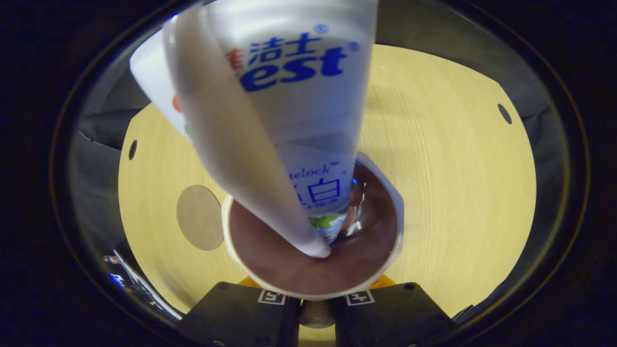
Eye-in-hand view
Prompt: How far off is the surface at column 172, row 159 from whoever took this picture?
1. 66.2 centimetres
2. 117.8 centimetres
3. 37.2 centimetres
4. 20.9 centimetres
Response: 4

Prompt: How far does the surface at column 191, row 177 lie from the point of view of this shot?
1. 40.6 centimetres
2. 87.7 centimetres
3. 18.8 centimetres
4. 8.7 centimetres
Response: 3

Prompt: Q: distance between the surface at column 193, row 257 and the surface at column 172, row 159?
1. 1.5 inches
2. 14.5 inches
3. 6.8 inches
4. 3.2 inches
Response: 3

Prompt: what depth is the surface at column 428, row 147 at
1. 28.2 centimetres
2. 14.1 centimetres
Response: 2

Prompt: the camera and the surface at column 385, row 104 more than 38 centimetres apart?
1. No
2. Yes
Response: 1

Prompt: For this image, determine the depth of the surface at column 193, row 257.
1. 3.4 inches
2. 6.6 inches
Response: 2

